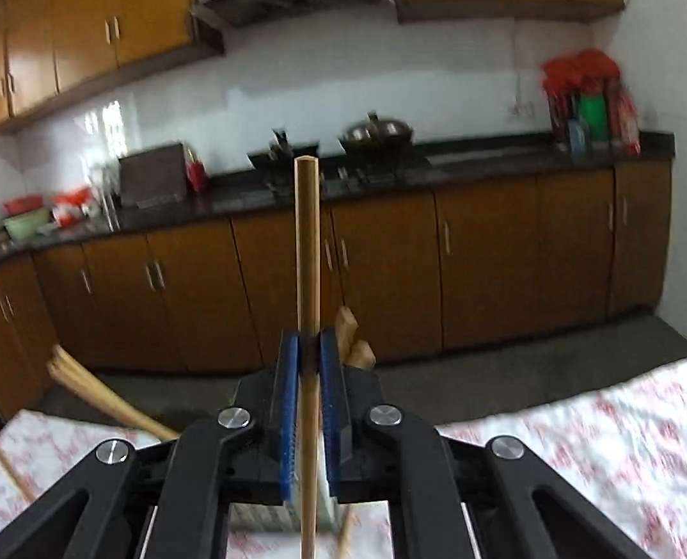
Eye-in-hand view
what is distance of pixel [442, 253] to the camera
1.397 meters
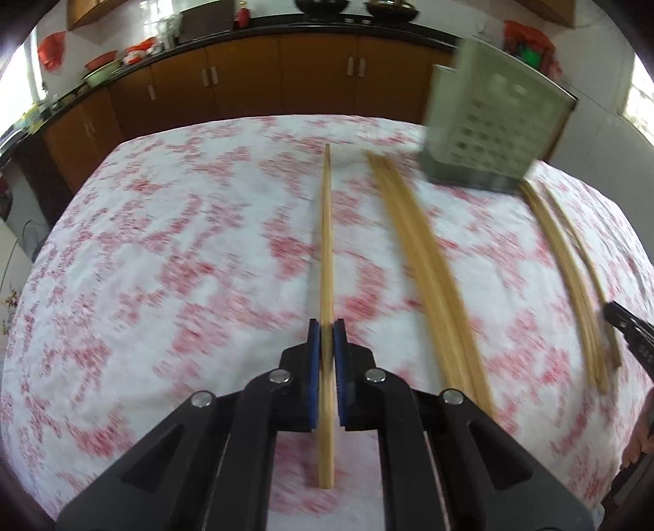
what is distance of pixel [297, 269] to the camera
0.147 meters
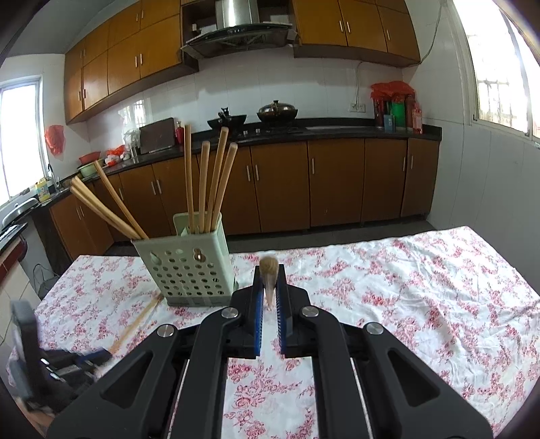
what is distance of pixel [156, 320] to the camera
0.275 meters
